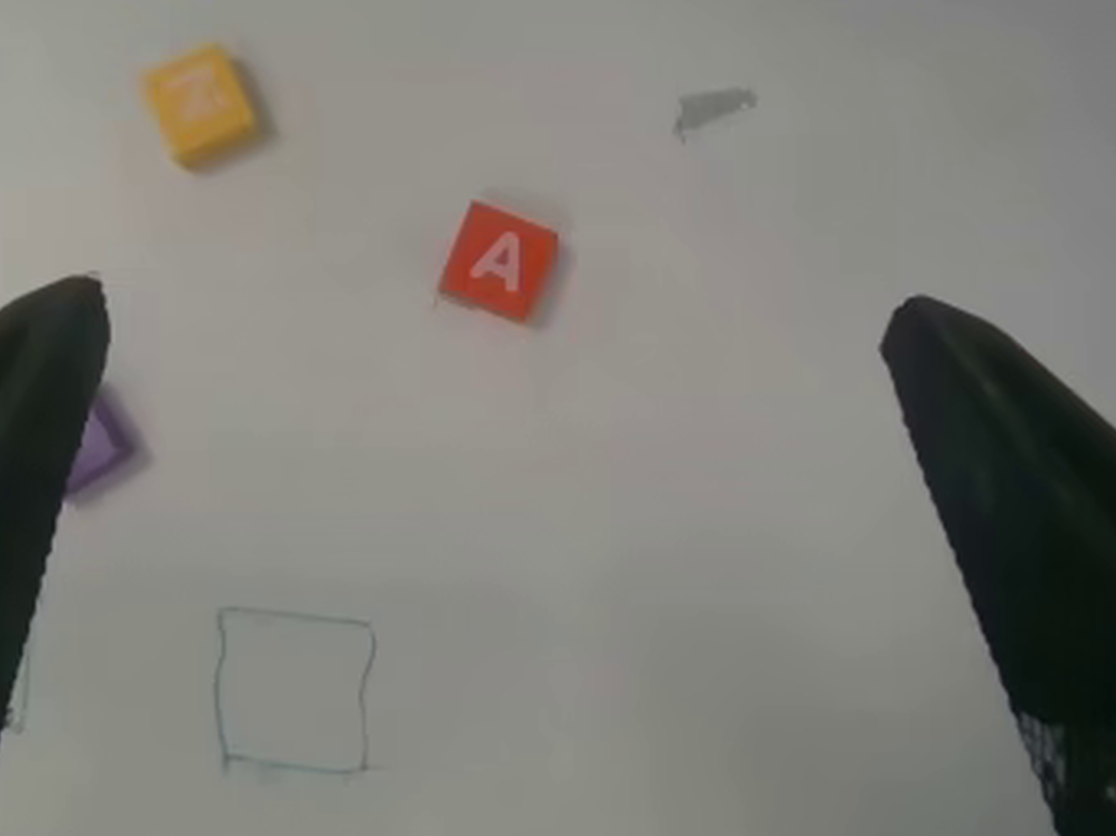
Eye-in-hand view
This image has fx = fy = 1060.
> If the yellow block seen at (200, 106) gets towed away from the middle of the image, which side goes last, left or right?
right
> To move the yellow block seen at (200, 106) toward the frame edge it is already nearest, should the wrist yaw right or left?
right
